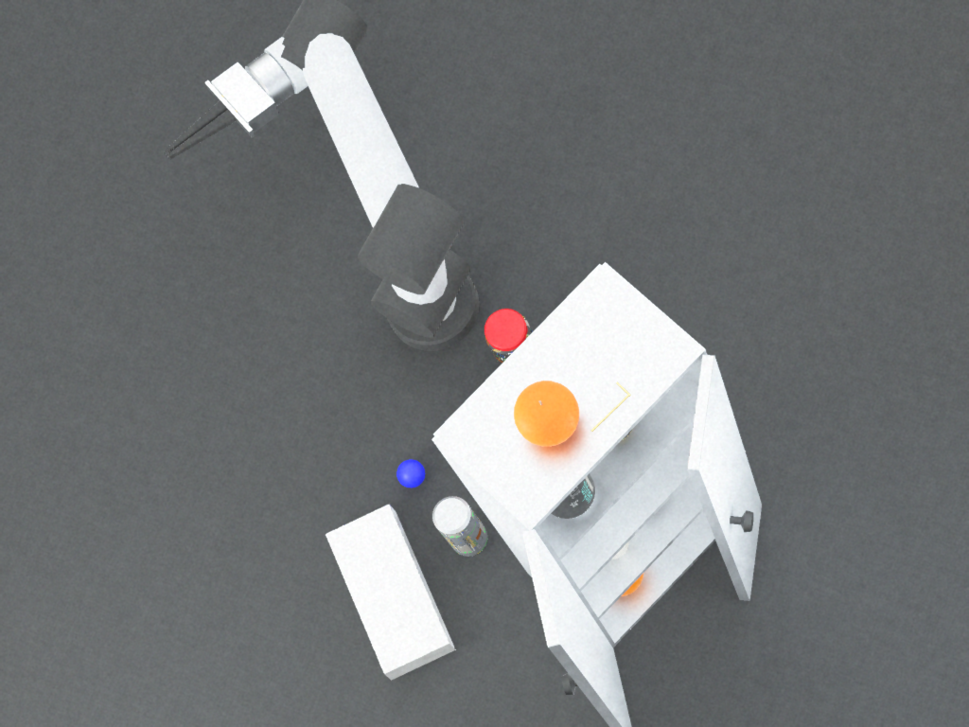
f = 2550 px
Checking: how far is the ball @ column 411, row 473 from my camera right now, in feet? 11.7 ft
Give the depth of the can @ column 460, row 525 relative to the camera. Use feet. 11.3 ft
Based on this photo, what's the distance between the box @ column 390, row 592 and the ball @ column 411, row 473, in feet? 0.6 ft
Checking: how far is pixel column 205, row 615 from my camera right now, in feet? 11.8 ft
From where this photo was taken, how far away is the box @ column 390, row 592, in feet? 11.6 ft
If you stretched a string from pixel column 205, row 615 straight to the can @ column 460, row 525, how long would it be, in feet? 1.4 ft
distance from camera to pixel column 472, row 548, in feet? 11.6 ft
